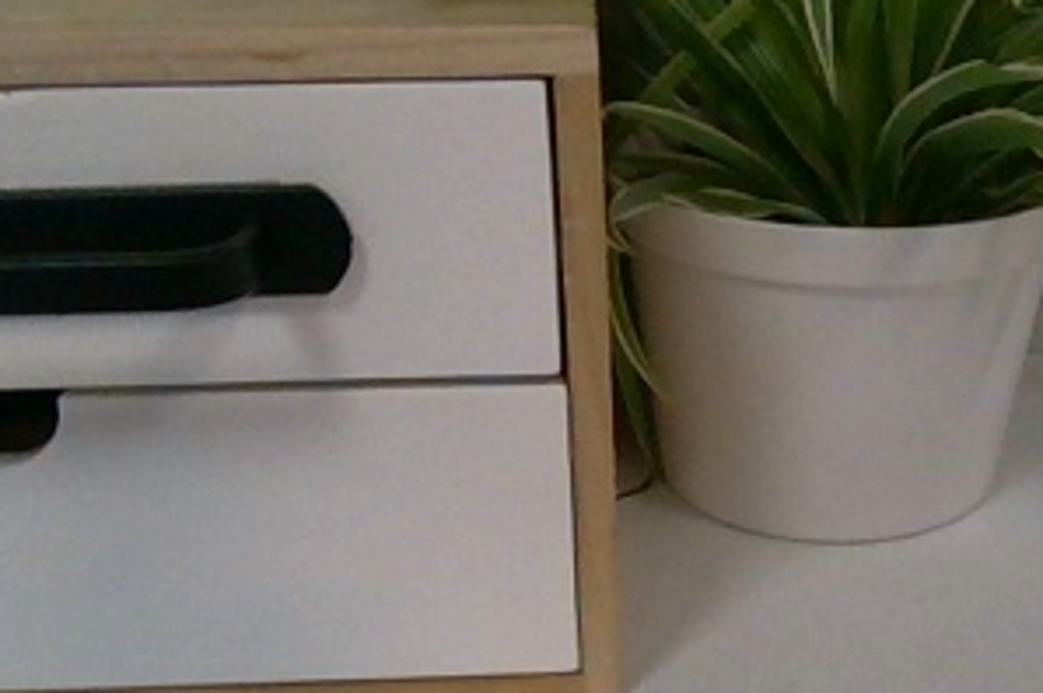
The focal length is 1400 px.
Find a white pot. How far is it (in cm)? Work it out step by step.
Location: (838, 365)
Edges: (656, 374), (1020, 374)
Apparent size = 1020 − 656 = 364 px
True size ≈ 13.8 cm
Distance from the camera = focal length × true size ÷ apparent size = 1400 × 13.8 ÷ 364 = 53.1 cm
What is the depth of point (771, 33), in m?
0.446
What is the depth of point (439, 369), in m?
0.384
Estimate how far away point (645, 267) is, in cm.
50.3
